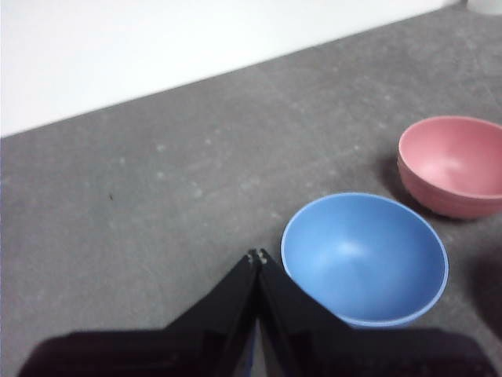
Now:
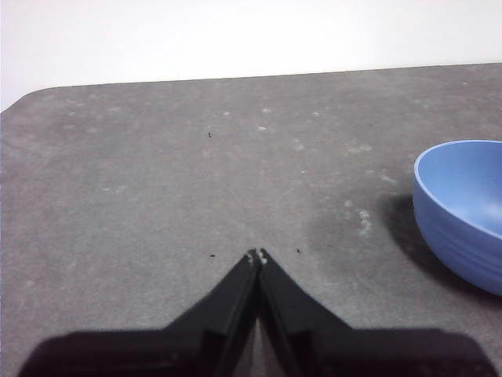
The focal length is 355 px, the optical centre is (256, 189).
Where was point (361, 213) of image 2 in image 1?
hidden
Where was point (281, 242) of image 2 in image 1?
hidden
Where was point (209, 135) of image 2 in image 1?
[111, 197]
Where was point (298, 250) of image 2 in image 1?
hidden
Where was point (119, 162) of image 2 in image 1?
[30, 259]
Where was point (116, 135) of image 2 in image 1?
[17, 221]
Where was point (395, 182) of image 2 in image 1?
[281, 217]
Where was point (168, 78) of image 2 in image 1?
[51, 120]
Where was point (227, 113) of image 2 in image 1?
[122, 160]
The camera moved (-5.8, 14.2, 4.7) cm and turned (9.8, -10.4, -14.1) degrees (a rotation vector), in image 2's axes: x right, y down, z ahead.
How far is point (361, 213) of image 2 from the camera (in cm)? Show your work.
In image 1: hidden, so can't triangulate
Depth ≈ 35.2 cm
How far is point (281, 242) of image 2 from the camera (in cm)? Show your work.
In image 1: hidden, so can't triangulate
Depth ≈ 31.8 cm
